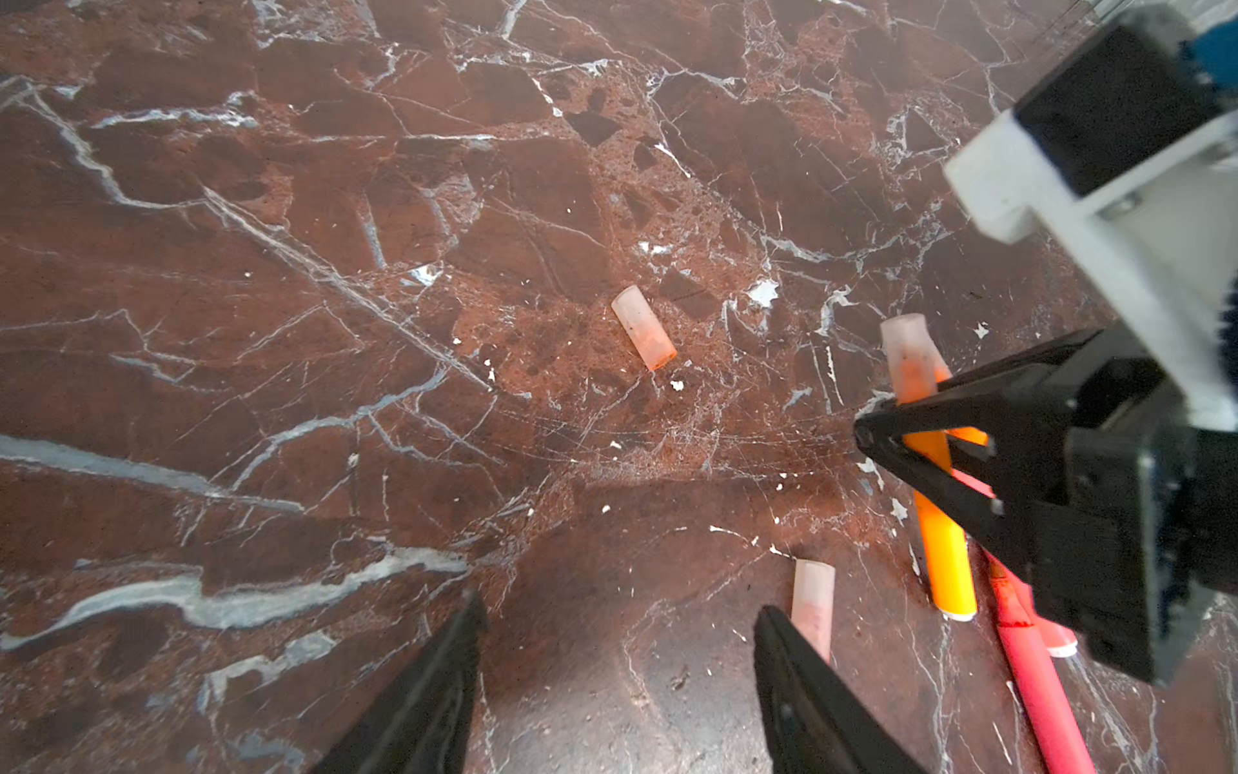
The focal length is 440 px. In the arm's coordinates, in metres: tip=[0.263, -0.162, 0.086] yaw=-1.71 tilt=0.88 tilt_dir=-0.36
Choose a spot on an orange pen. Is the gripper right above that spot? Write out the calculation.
Orange pen: pixel (946, 556)
Where the gripper would land: (557, 610)
Gap right in the image ≈ 0.170 m
Gap up in the image ≈ 0.018 m
Image right, in the arm's axes = (cos(yaw), sin(yaw)) = (cos(-1.71), sin(-1.71)) = (-0.139, -0.990)
Image up, in the arm's axes = (-sin(yaw), cos(yaw)) = (0.990, -0.139)
Move = gap right × image right + gap up × image up = 0.170 × (-0.139, -0.990) + 0.018 × (0.990, -0.139) = (-0.006, -0.171) m
Target = tip + move = (0.263, -0.162) + (-0.006, -0.171) = (0.257, -0.333) m
Length of the move = √((-0.006)² + (-0.171)²) = 0.171 m
Lined up (within 0.02 m)? 0.171 ≥ 0.02, so no
